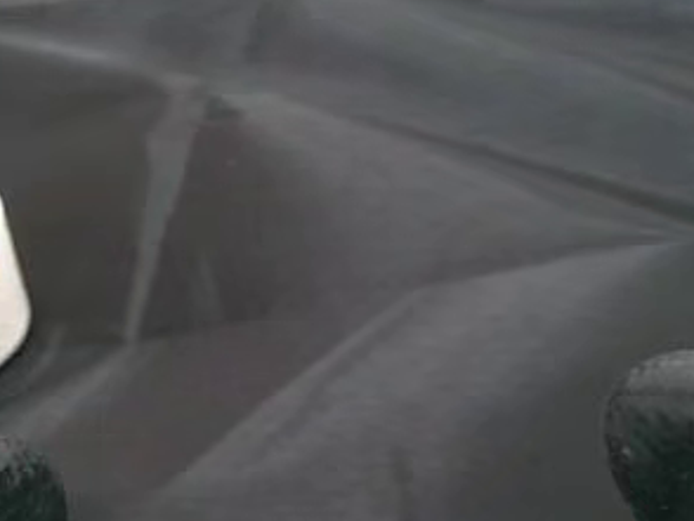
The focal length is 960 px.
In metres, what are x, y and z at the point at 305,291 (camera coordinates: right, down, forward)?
(-0.010, 0.007, 0.225)

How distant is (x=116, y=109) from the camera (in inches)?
12.05

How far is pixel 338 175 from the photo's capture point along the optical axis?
26.3 cm

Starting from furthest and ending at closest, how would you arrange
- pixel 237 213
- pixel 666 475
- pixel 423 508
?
pixel 237 213 > pixel 423 508 > pixel 666 475

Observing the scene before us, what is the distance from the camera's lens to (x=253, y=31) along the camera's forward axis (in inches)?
13.98

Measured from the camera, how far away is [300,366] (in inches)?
7.88

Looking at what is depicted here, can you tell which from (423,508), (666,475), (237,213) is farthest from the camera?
(237,213)

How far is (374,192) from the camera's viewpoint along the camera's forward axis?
25.6cm

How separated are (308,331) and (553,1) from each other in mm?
215

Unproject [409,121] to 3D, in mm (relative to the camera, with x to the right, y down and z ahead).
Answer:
(18, -41, 293)

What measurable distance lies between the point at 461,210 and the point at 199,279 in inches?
2.69

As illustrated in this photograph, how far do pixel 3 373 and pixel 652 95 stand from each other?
0.207 meters

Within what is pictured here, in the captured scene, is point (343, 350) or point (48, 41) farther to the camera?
point (48, 41)

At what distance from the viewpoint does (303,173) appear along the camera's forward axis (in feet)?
0.869

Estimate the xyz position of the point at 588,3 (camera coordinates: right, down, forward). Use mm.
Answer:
(88, -94, 372)

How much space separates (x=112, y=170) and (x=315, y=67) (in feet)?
0.287

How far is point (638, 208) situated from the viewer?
0.248 metres

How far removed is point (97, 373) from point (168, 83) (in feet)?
0.464

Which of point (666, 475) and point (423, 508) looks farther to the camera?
point (423, 508)

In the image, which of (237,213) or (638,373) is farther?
(237,213)

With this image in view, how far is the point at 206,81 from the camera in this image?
32.0 centimetres

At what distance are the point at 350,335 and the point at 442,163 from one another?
7.8 centimetres

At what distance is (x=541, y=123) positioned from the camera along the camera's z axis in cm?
29.0
